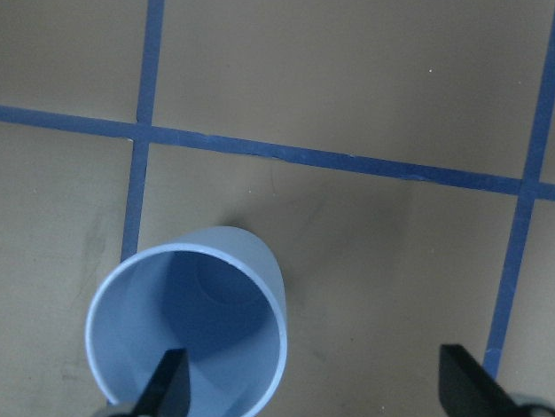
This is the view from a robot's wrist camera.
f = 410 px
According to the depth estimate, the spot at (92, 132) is 25.5 centimetres from the camera.
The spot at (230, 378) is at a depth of 19.4 centimetres.
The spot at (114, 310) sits 17.4 centimetres from the camera.
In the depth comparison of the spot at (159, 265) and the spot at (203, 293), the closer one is the spot at (159, 265).
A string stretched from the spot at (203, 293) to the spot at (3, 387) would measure 15.8 centimetres.
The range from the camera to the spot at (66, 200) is 26.2 centimetres.
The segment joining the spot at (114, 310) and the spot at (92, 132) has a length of 12.9 centimetres.
